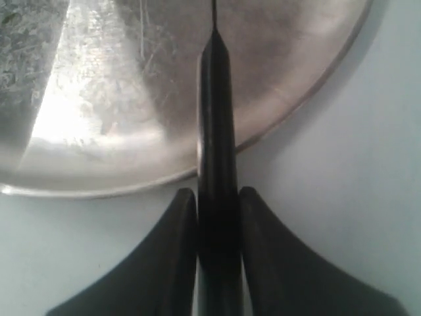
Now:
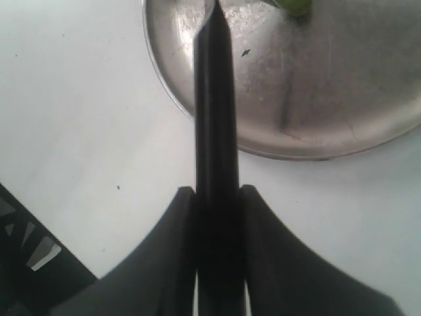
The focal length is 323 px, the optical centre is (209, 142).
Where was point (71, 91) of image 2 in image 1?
out of view
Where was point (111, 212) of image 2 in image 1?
out of view
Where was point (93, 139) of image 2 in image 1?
out of view
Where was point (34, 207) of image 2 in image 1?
out of view
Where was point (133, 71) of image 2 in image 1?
out of view
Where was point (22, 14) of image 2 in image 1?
out of view
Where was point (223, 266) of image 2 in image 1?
moved
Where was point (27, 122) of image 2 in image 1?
out of view
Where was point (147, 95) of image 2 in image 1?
out of view
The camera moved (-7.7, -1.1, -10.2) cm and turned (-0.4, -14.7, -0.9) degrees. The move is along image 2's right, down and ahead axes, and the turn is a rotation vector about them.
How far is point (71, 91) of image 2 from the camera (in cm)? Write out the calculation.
Same point in image 1: out of view, so can't triangulate
Depth: about 32.3 cm
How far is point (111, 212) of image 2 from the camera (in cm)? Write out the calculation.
Same point in image 1: out of view, so can't triangulate
Depth: about 28.9 cm
